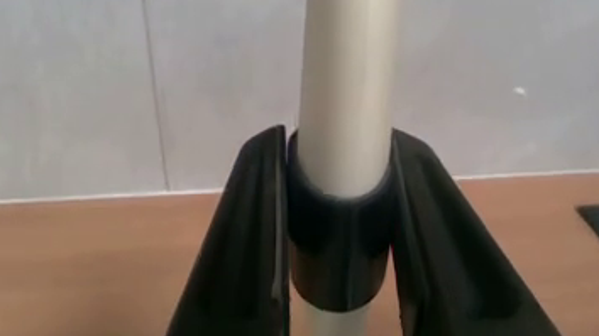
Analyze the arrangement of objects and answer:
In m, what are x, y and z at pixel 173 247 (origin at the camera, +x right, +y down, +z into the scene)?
(-0.128, 0.080, 0.549)

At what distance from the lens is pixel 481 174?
73.3 cm

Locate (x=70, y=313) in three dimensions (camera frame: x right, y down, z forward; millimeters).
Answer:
(-203, 129, 475)

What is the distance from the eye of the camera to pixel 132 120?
2.034 feet

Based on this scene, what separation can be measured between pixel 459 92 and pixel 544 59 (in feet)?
0.345

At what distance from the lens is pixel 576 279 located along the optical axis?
1.836 ft

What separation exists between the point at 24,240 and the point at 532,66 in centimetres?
59.8

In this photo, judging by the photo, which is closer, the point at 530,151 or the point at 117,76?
the point at 117,76

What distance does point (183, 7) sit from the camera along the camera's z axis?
21.48 inches

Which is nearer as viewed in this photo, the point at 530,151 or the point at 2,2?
the point at 2,2

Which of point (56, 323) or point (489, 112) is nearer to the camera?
point (56, 323)

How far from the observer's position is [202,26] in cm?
56.1

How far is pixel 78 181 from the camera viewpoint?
25.73 inches

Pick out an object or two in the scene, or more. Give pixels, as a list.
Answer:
- single knife (354, 29)

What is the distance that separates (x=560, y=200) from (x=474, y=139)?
128 mm

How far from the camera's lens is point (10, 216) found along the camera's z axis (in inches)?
22.32

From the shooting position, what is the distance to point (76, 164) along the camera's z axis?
642mm

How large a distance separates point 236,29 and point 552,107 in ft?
1.365
